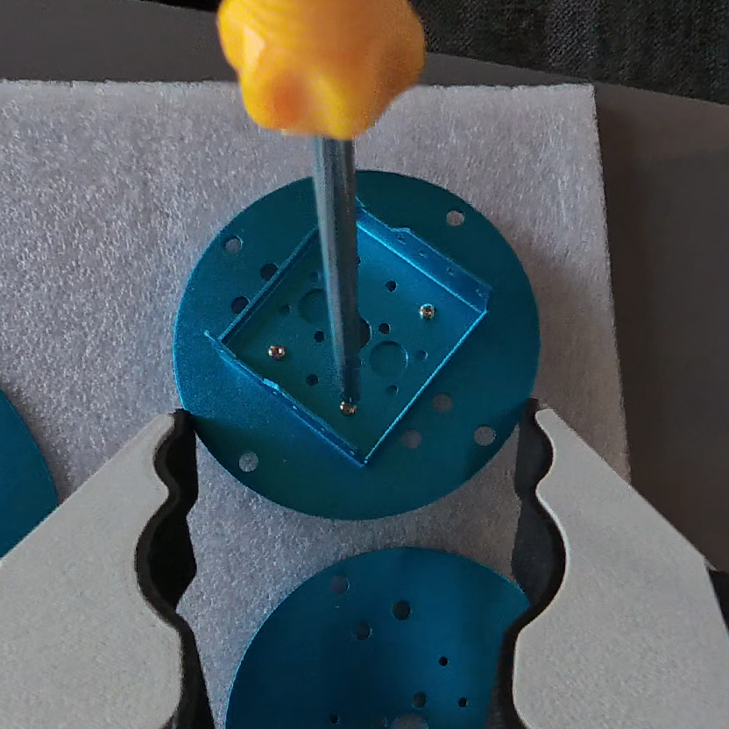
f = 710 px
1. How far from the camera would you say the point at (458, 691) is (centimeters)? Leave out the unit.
14.7
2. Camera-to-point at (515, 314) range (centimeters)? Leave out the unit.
15.3
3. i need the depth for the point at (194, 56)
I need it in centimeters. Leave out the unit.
18.4
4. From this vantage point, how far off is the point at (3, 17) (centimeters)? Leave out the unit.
18.0
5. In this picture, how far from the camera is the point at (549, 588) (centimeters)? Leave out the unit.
9.2
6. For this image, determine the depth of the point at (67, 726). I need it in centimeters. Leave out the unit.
6.6
